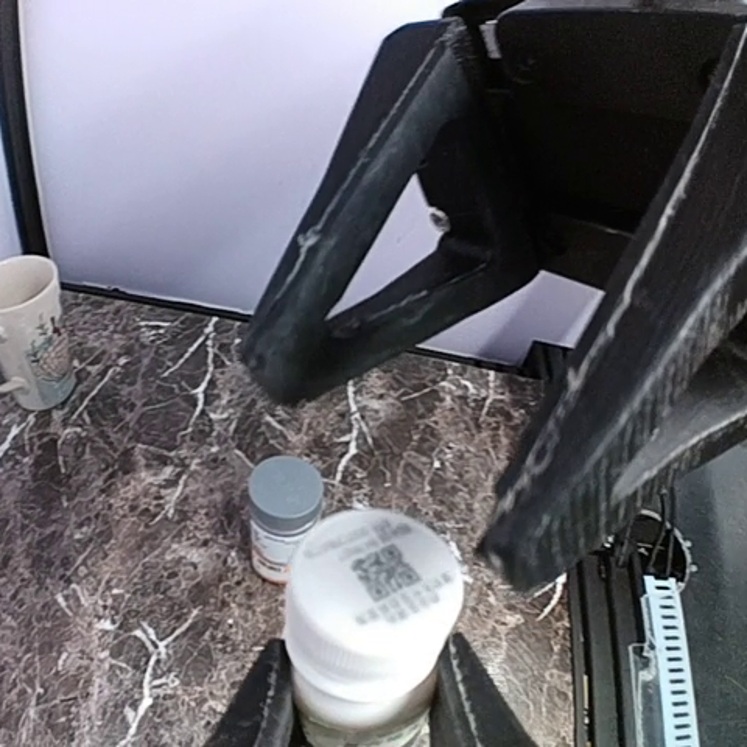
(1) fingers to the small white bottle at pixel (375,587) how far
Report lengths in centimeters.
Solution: ~3.2 centimeters.
